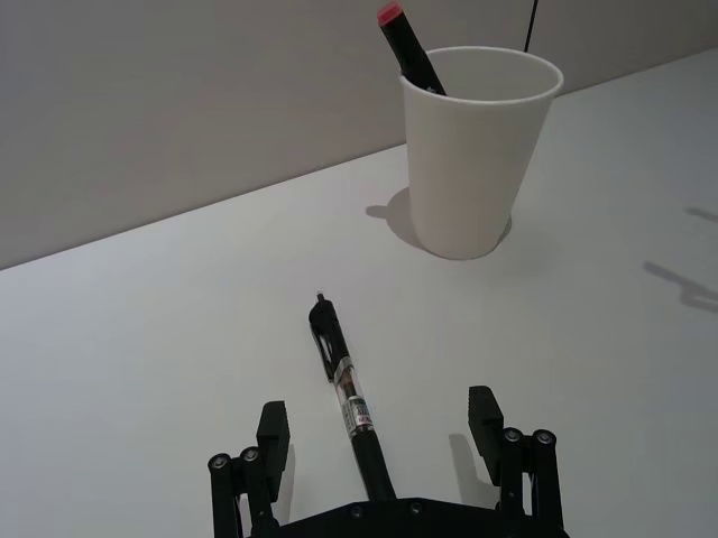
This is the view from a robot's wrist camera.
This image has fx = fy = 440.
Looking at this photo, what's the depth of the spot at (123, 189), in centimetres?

31.3

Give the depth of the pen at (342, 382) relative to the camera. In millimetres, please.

228

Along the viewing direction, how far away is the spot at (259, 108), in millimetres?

331

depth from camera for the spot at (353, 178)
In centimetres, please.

38.1

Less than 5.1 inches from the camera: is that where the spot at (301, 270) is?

no

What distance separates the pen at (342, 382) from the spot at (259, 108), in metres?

0.216

